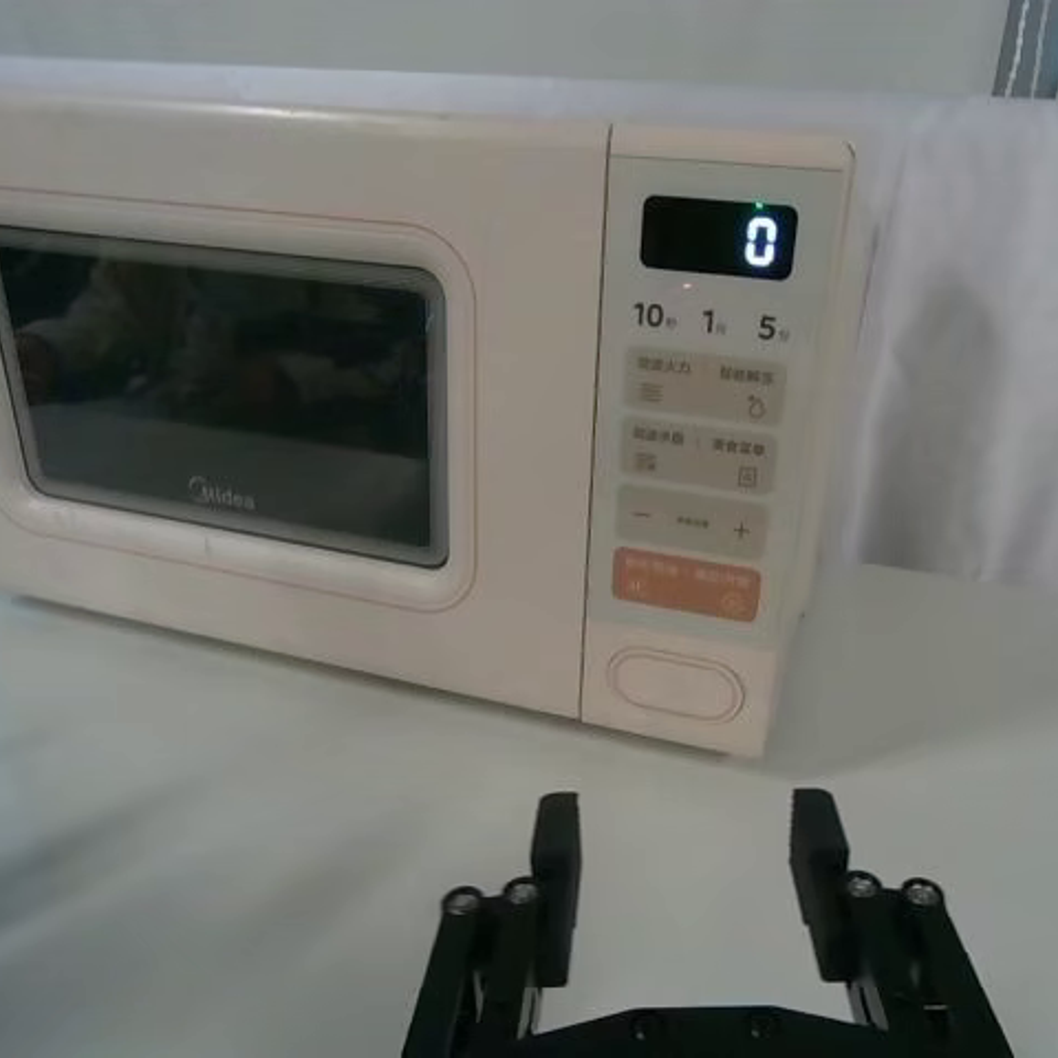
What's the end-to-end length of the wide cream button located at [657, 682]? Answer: 2.2 inches
